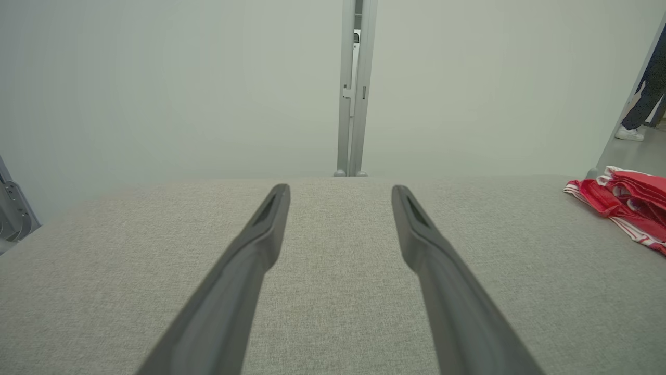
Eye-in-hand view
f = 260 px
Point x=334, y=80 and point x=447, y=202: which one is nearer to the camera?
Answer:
point x=447, y=202
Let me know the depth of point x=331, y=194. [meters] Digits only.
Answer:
0.420
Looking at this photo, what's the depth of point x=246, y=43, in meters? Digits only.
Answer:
0.641
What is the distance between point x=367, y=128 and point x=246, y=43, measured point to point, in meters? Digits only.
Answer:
0.397
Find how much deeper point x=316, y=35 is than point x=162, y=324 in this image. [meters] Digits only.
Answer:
0.438
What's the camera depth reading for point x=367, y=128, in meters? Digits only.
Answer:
0.768
